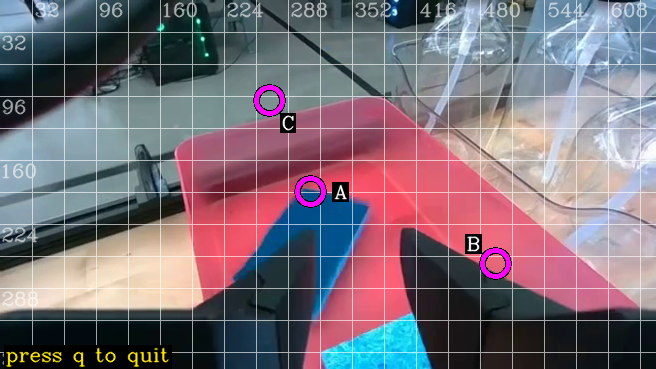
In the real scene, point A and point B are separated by 15.5 cm, point to point.
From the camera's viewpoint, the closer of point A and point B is point B.
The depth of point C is 222.1 cm.
